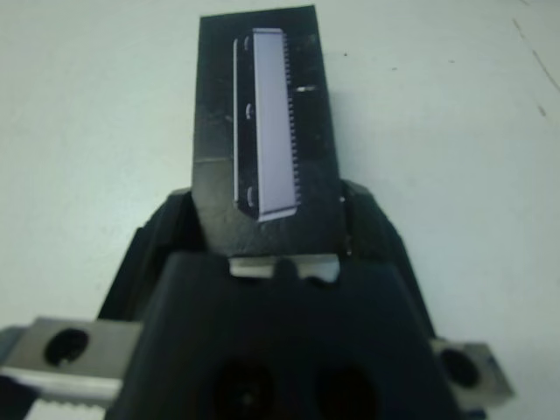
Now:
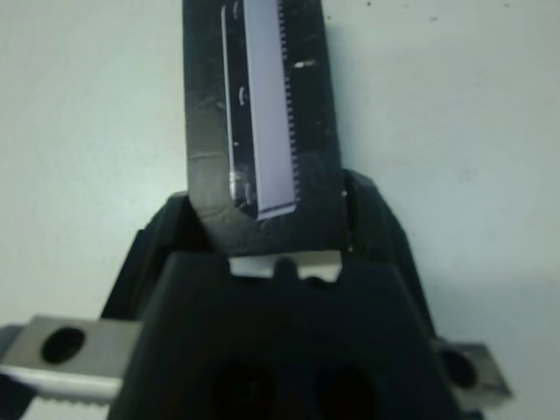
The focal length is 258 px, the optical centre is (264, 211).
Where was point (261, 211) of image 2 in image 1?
moved
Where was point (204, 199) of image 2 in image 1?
moved
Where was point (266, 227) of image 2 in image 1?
moved
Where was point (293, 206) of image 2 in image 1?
moved
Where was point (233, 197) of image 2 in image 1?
moved
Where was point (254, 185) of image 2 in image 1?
moved
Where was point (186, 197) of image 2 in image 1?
on the gripper
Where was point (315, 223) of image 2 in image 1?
moved
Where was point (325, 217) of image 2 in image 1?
moved
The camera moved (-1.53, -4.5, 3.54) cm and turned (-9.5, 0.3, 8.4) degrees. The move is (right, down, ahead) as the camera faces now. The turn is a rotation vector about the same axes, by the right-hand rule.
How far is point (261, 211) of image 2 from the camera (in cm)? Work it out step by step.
In image 1: it moved, so can't triangulate
Depth ≈ 9.3 cm
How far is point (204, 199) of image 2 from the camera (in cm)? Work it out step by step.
In image 1: it moved, so can't triangulate
Depth ≈ 9.7 cm
